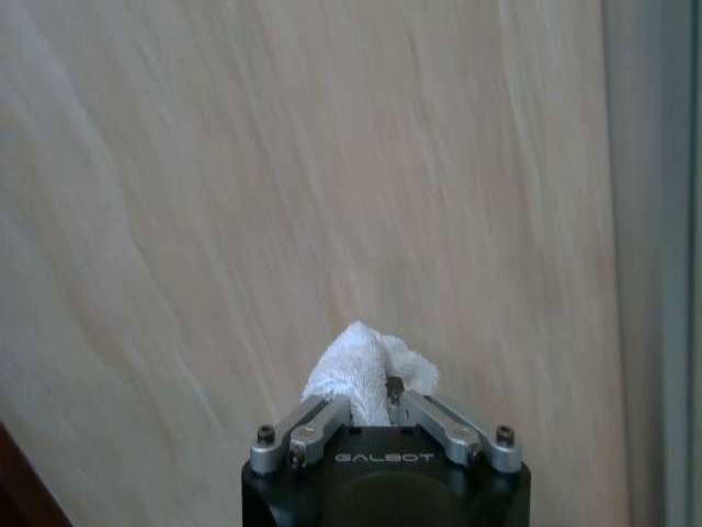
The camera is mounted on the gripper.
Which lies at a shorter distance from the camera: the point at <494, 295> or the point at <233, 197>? The point at <233, 197>
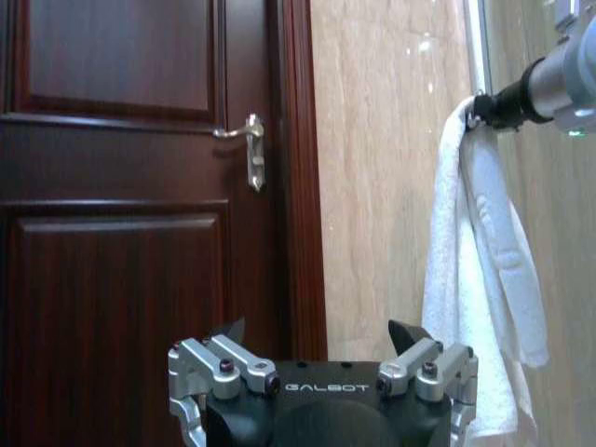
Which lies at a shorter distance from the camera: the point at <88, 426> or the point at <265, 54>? The point at <88, 426>
